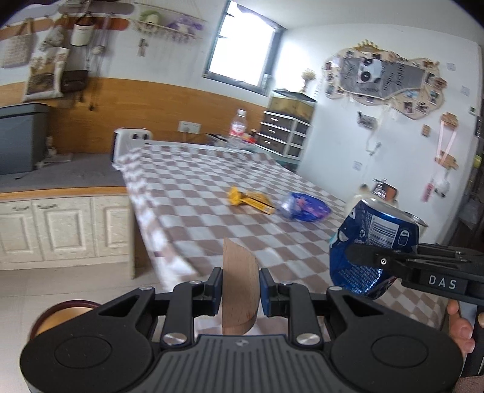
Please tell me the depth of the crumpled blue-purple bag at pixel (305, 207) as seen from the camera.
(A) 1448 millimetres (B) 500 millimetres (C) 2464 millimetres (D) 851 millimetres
(B) 500 millimetres

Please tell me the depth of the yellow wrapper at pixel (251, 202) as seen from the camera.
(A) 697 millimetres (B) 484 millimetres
(B) 484 millimetres

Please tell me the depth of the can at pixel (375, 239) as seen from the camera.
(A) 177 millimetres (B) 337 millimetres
(A) 177 millimetres

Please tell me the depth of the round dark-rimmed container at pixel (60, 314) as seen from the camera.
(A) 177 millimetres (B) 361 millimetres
(B) 361 millimetres

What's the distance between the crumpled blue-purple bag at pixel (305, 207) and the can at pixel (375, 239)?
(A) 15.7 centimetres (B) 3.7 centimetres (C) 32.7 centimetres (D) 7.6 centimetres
(C) 32.7 centimetres

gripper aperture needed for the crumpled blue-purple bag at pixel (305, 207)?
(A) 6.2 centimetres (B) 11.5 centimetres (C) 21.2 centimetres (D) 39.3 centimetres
(A) 6.2 centimetres

